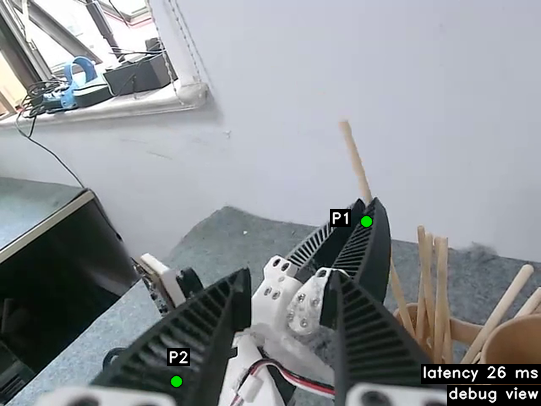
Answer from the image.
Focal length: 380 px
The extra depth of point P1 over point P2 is 4.8 inches.
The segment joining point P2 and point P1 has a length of 5.6 inches.
